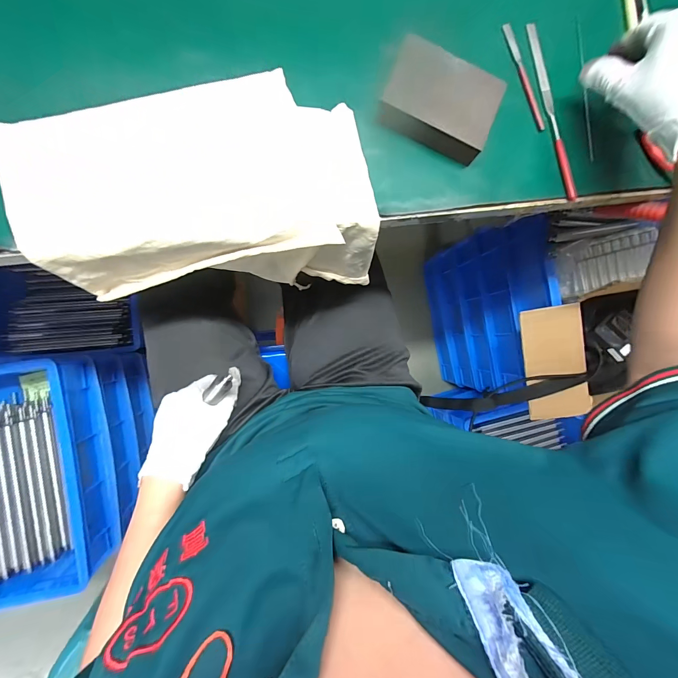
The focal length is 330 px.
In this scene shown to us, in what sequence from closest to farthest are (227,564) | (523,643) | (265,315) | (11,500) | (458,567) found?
(523,643) → (458,567) → (227,564) → (11,500) → (265,315)

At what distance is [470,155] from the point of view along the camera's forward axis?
29.3 cm

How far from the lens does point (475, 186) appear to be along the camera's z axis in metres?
0.31

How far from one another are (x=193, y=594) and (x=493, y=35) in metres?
0.50

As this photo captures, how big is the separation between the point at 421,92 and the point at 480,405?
49.5 cm

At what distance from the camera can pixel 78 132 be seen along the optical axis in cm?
25.8

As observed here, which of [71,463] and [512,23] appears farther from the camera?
[71,463]

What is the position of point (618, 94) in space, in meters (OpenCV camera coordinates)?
(0.225, -0.198, 0.263)

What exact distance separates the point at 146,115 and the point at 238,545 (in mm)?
323

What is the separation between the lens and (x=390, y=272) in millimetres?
1103

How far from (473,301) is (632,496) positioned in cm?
68.9

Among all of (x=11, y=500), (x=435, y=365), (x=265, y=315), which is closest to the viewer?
(x=11, y=500)

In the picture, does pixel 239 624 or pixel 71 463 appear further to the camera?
pixel 71 463

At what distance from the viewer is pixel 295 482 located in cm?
20.9

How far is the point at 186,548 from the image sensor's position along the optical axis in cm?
19.2

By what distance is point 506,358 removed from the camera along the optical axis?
0.74 m

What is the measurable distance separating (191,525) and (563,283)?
708 mm

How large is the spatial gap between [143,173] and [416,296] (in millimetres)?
948

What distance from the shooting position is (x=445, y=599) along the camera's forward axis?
0.468ft

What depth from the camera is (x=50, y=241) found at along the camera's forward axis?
0.849 feet

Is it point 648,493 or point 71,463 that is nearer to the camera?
point 648,493

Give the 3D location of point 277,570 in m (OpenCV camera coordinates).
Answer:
(-0.033, 0.125, 0.176)

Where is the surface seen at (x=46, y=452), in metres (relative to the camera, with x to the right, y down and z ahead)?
(-0.532, 0.206, 0.591)
